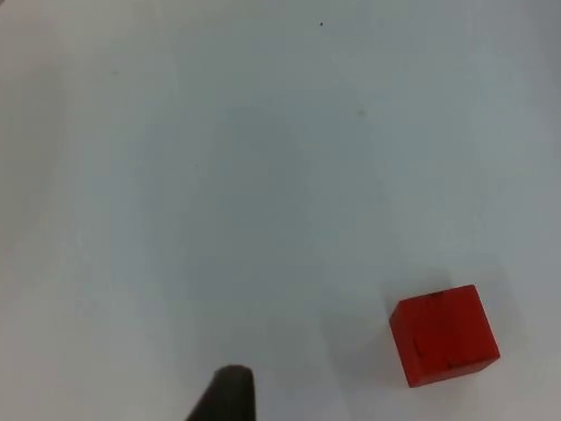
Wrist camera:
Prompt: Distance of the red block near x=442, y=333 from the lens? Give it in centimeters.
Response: 41.1cm

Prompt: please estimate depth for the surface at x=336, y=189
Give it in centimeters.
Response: 50.9cm

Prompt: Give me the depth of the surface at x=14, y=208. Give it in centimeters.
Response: 51.0cm

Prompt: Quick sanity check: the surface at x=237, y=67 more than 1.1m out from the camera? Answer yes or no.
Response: no

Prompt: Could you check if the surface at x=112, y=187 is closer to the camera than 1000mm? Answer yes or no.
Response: yes

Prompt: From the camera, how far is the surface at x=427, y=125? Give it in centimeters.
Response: 53.0cm

